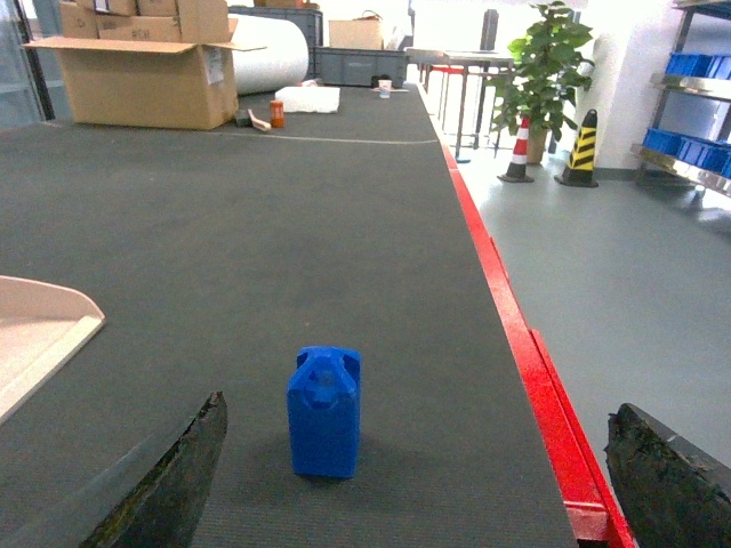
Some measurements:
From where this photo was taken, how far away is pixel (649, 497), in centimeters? It's about 7.7 cm away.
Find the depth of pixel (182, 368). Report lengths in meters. 0.436 m.
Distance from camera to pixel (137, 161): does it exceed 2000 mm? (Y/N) N
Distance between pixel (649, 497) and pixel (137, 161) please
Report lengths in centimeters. It's about 122.7 cm.
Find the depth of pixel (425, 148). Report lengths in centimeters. About 132.7 cm from the camera.
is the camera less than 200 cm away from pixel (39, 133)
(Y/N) Y
